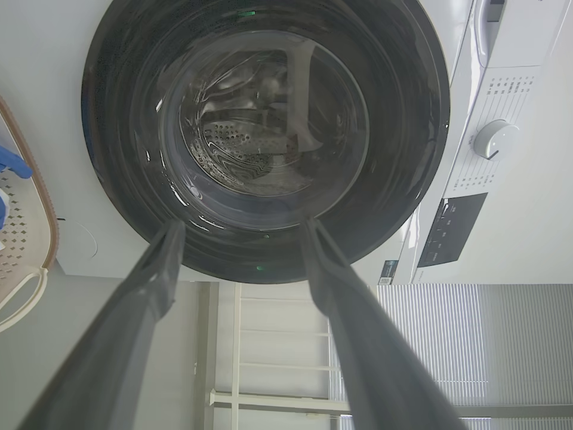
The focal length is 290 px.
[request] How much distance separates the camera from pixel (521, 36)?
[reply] about 0.378 m
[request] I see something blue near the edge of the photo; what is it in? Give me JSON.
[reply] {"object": "blue item", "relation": "in", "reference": "basket with small holes"}
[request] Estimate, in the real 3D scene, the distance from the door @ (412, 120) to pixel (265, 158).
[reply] about 0.224 m
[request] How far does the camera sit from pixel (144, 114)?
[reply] about 0.387 m
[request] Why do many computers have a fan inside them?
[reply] The fan moves air over hot parts such as the processor to keep them from overheating.
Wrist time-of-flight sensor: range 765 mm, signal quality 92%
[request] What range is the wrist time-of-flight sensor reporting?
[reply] The sensor is reporting a range of 765 mm.
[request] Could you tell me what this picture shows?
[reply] A gripper's two dark fingers reach toward the round door of a white front-loading washing machine, with a basket at one edge and a rack and window blinds in the background.
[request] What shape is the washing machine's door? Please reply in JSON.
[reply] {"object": "washing machine door", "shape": "round"}
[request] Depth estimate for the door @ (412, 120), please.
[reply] about 0.390 m
